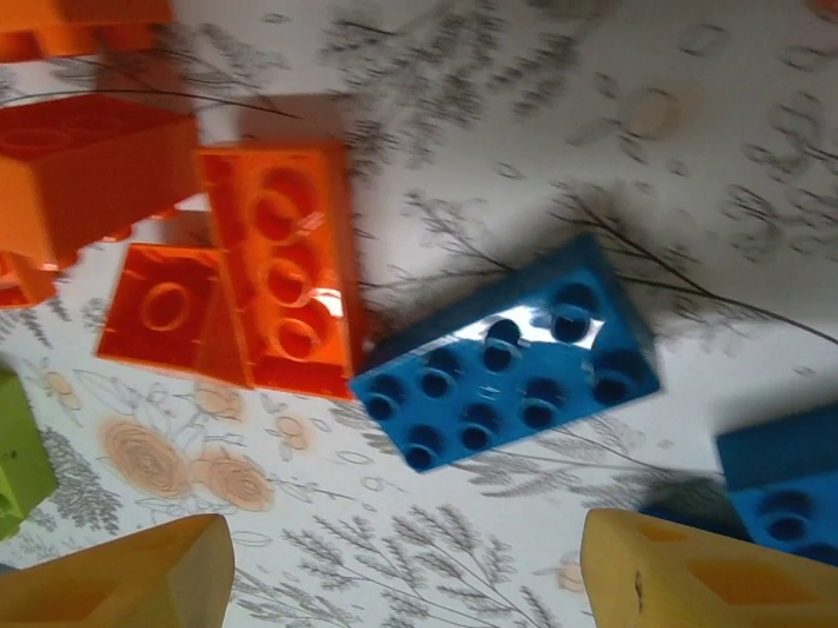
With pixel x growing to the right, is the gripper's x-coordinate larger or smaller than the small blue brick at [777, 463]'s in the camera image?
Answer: Smaller.
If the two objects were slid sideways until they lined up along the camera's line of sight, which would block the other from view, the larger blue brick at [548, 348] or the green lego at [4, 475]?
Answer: The larger blue brick.
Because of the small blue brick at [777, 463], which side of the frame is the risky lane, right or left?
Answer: Right.
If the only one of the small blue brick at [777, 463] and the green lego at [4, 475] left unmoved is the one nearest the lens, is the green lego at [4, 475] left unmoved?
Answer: No.
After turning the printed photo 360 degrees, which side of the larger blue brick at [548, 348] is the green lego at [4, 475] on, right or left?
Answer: Left.
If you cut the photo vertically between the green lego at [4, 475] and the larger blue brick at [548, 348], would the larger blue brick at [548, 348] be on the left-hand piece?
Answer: No.
